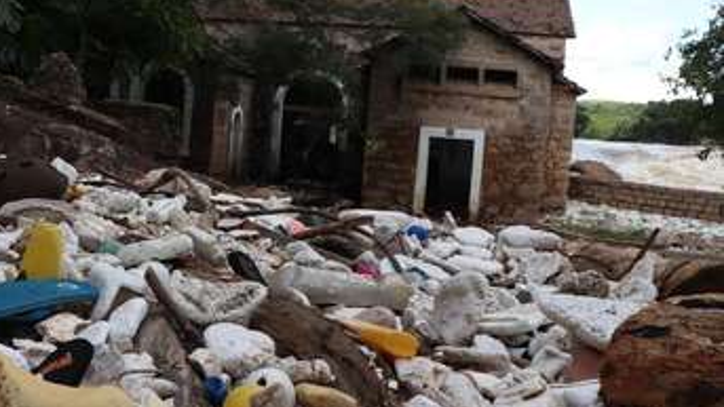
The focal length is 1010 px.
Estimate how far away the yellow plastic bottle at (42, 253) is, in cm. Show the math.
Edge pixels: (42, 220), (42, 279)
Real span ≈ 16.1 cm
Span in pixels = 279 - 220 = 59 px
Distance from the camera = focal length * real span / span in pixels = 1010 * 16.1 / 59 = 275.6 cm
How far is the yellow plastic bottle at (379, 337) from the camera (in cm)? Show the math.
Edge pixels: (338, 321), (418, 339)
Real span ≈ 22.1 cm
Span in pixels = sqrt((418 - 338)^2 + (339 - 321)^2) = 82 px
Distance from the camera = focal length * real span / span in pixels = 1010 * 22.1 / 82 = 272.2 cm
